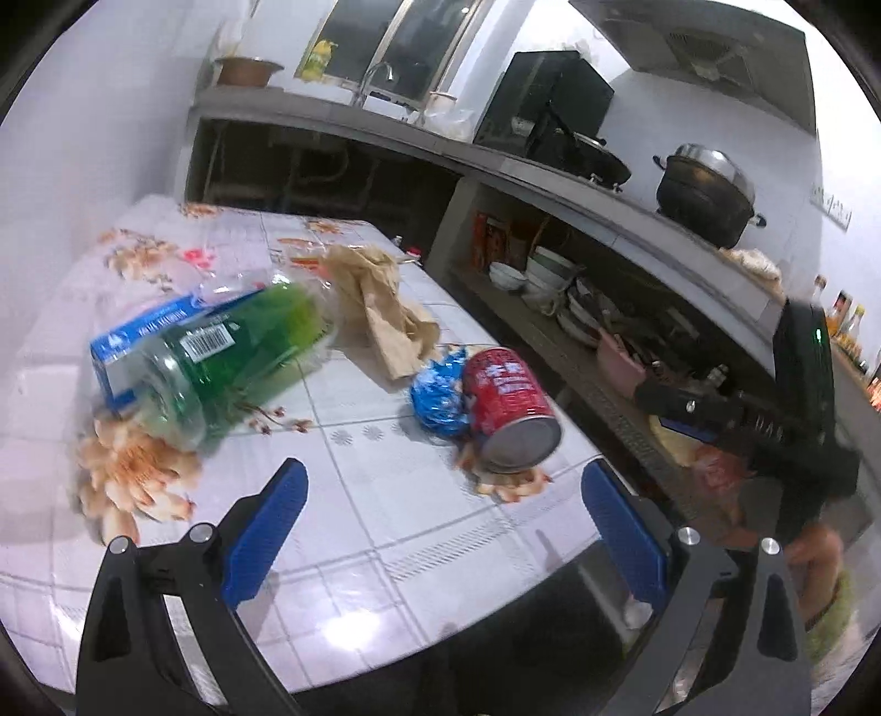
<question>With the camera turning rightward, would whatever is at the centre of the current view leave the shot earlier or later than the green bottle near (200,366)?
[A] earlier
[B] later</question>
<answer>B</answer>
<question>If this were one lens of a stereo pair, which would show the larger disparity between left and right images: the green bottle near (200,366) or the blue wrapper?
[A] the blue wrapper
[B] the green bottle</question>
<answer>B</answer>
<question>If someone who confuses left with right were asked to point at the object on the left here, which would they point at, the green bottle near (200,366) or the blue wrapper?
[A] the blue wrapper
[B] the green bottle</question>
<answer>A</answer>
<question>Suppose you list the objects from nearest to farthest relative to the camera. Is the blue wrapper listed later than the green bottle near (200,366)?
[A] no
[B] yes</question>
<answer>B</answer>
